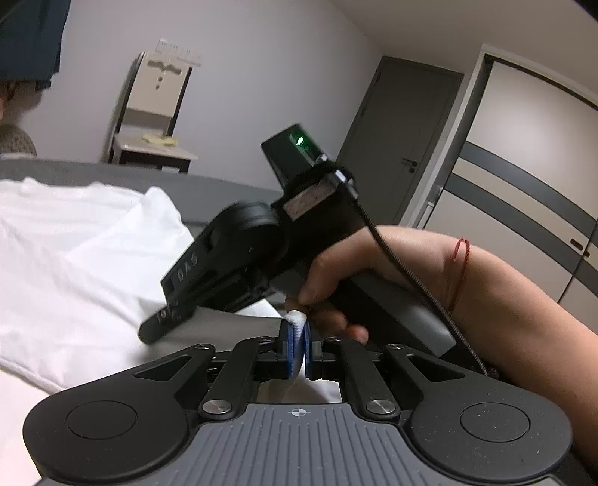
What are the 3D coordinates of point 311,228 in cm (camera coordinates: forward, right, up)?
(17.7, 0.9, 2.2)

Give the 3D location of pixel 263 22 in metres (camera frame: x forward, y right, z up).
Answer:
(1.476, -0.240, 1.732)

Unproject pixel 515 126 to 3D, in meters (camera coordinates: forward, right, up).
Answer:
(1.271, 1.442, 0.891)

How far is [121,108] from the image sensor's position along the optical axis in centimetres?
128.5

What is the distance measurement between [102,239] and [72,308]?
0.451 ft

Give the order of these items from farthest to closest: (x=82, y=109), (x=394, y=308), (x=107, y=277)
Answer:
(x=82, y=109) → (x=107, y=277) → (x=394, y=308)

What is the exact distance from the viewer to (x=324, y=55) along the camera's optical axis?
1959mm

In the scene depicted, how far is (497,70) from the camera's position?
127.8 cm

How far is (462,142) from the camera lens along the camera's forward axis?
5.113 feet

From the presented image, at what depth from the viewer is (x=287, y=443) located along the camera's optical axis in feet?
0.166

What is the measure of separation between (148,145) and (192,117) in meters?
0.553

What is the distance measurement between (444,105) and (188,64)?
217.2 centimetres

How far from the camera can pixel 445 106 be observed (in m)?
2.050

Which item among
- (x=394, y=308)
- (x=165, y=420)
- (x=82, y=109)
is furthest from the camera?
(x=82, y=109)

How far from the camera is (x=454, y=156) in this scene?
1614 mm

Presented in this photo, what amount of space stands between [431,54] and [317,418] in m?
3.013

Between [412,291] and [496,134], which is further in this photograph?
[496,134]

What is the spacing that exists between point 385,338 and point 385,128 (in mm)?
2788

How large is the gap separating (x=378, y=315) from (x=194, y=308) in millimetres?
118

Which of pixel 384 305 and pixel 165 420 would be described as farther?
pixel 384 305

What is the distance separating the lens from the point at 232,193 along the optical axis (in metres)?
0.710

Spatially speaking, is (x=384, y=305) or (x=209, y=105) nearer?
(x=384, y=305)

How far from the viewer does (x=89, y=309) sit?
0.209 m
